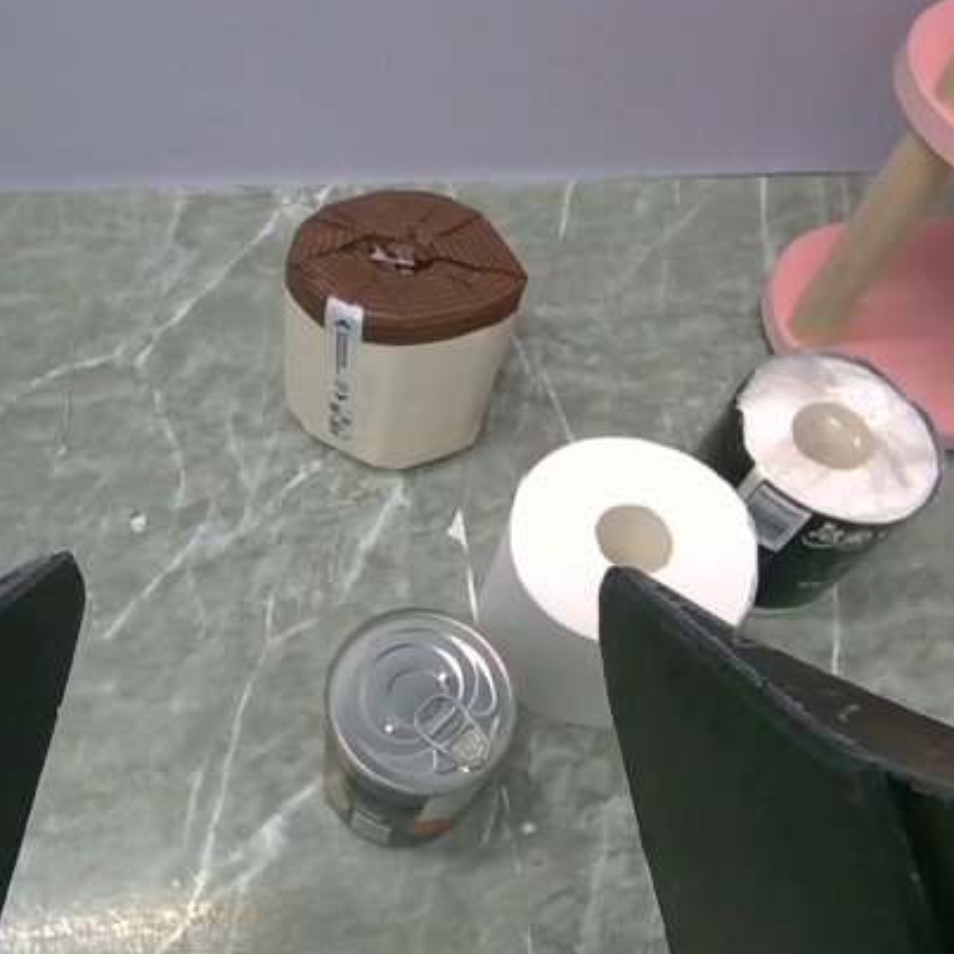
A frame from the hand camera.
**In the picture, if the small metal can at [420, 711] slid a little to the right, would the sideways gap between the small metal can at [420, 711] and the roll at [832, 458] widen?**
No.

**From the camera, which is not to the left of the other, the brown lid at [420, 261] or the roll at [832, 458]?**
The roll.

**Rejecting the object shown lower in the frame, which of the small metal can at [420, 711] or the brown lid at [420, 261] would be chosen?**
The brown lid.

